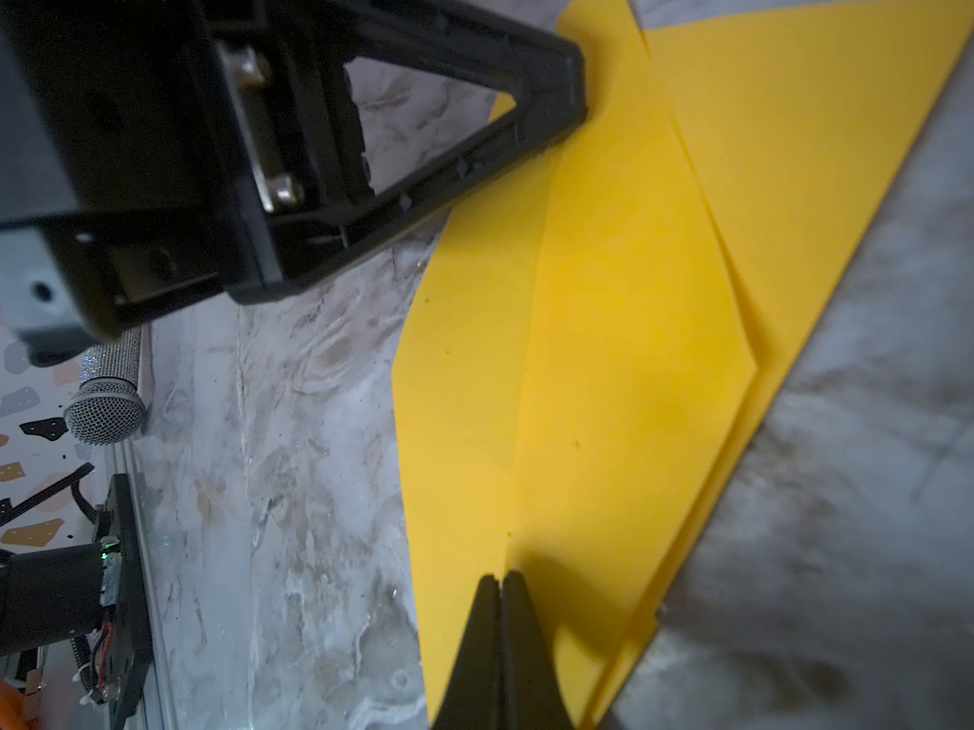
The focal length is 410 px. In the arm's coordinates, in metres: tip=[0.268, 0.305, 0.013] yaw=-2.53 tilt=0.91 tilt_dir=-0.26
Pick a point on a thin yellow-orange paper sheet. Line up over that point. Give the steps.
Thin yellow-orange paper sheet: at (585, 386)
Spot straight below the gripper: (512, 589)
Offset right in the image ≈ 0.023 m
Offset up in the image ≈ 0.044 m
Image right, in the arm's axes = (cos(yaw), sin(yaw)) = (cos(-2.53), sin(-2.53)) = (-0.819, -0.574)
Image up, in the arm's axes = (-sin(yaw), cos(yaw)) = (0.574, -0.819)
Move = offset right * image right + offset up * image up = 0.023 * (-0.819, -0.574) + 0.044 * (0.574, -0.819) = (0.006, -0.049) m
Goal = tip + move = (0.268, 0.305) + (0.006, -0.049) = (0.274, 0.256) m
Distance to move = sqrt(0.006^2 + (-0.049)^2) = 0.049 m
Lined up to begin with (within 0.02 m)? 0.049 >= 0.02, so no
